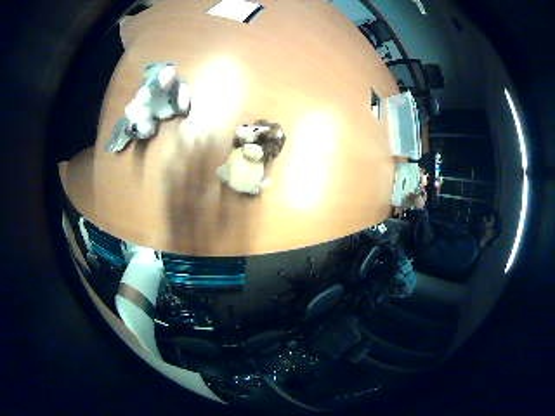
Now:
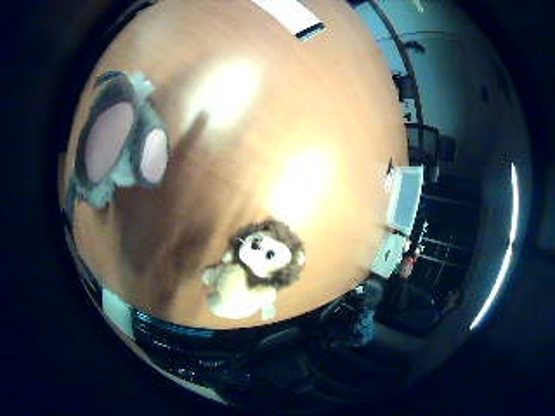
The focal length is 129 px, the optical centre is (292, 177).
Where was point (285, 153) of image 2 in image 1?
[257, 85]
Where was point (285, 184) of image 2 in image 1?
[263, 103]
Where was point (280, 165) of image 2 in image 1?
[255, 92]
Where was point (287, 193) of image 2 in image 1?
[266, 108]
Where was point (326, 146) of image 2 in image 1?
[288, 77]
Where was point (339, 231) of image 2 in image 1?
[329, 144]
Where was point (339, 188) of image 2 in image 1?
[313, 105]
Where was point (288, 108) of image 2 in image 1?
[251, 61]
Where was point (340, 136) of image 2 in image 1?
[299, 69]
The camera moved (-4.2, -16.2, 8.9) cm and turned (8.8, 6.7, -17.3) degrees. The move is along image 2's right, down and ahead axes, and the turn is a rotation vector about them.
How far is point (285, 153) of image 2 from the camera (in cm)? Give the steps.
In image 1: (257, 85)
Lens distortion: too large to triangulate
Estimated depth ≈ 20.1 cm
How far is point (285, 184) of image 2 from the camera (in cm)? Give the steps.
In image 1: (263, 103)
Lens distortion: too large to triangulate
Estimated depth ≈ 20.8 cm
